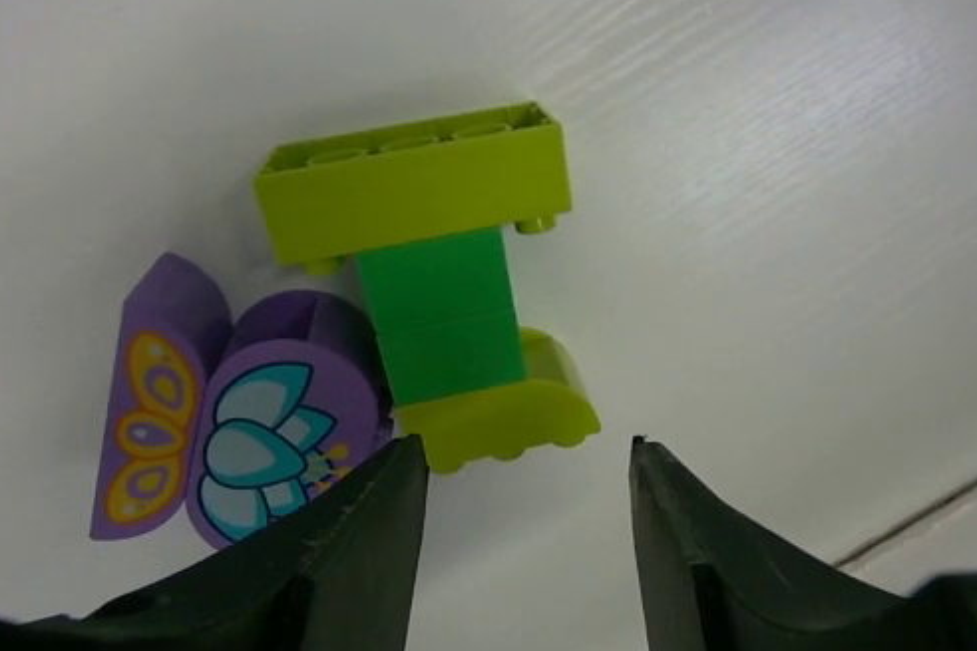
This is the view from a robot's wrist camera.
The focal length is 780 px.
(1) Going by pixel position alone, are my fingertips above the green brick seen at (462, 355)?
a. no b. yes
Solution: a
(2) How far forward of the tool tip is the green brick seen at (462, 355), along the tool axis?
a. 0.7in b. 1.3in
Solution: b
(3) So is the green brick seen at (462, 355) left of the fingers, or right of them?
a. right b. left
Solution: b
